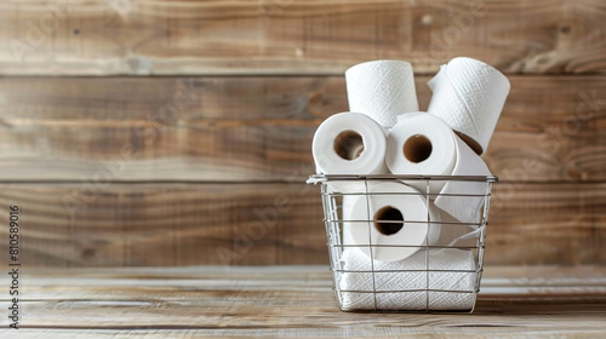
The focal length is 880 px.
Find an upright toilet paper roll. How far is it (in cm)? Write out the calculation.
Position in the image: (469, 99)
Opposite edges: (456, 58), (485, 151)
Size in pixels = sqrt((485 - 456)^2 + (151 - 58)^2) = 97 px
Actual size: about 13.5 cm
Distance from the camera = focal length * actual size / size in pixels = 880 * 13.5 / 97 = 122.5 cm
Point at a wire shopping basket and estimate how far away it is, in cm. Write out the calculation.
Position in the image: (406, 240)
Opposite edges: (326, 233), (484, 245)
Size in pixels = sqrt((484 - 326)^2 + (245 - 233)^2) = 158 px
Actual size: about 20.8 cm
Distance from the camera = focal length * actual size / size in pixels = 880 * 20.8 / 158 = 115.8 cm
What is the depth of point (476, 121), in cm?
120.5
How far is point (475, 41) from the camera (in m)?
1.594
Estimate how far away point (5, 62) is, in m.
1.612
